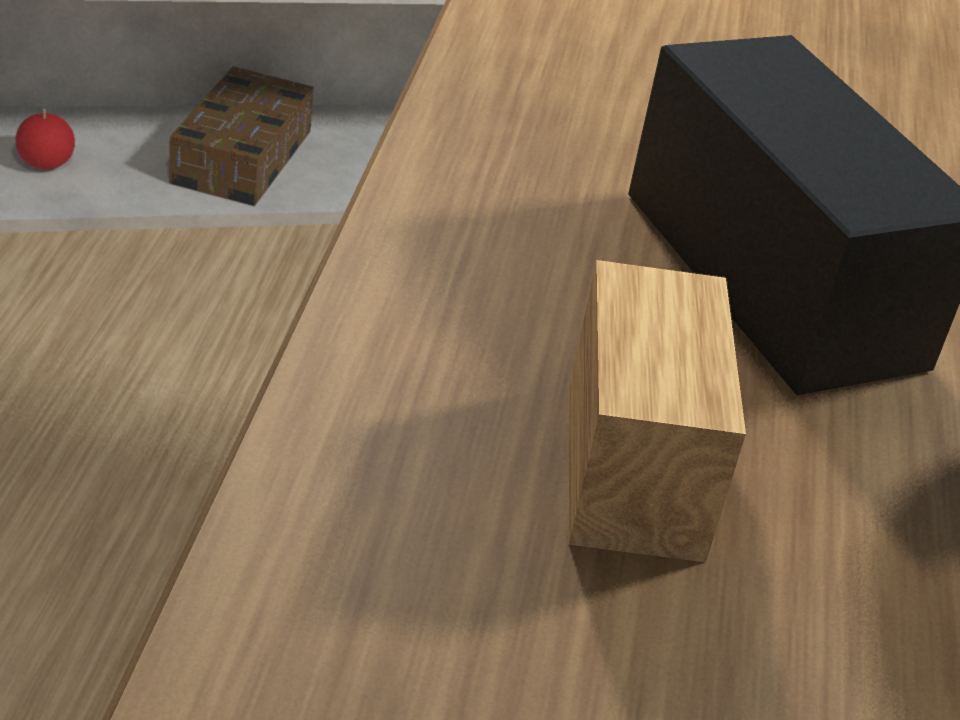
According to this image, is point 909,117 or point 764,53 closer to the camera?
point 764,53

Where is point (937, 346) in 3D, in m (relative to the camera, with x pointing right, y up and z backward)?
(0.108, 0.003, -0.376)

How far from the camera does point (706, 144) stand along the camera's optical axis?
0.39m

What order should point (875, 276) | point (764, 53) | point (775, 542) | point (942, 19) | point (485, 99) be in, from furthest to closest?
point (942, 19) → point (485, 99) → point (764, 53) → point (875, 276) → point (775, 542)

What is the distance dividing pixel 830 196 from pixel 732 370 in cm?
5.9

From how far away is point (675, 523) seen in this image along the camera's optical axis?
0.32m

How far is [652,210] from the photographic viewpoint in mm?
416

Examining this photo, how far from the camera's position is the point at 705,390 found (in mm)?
309

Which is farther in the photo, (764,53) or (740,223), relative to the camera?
(764,53)

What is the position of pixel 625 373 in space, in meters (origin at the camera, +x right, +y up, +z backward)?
(0.028, -0.003, -0.309)

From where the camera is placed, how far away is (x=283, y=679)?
0.28 metres

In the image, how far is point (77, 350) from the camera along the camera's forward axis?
1.48 meters

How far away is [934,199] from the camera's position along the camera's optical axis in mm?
356

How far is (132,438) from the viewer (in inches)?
55.07

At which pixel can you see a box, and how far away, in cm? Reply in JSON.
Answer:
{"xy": [801, 210], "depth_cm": 35.4}

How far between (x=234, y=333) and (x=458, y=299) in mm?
1177

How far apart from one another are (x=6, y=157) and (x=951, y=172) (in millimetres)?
1396

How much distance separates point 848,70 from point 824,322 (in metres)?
0.18
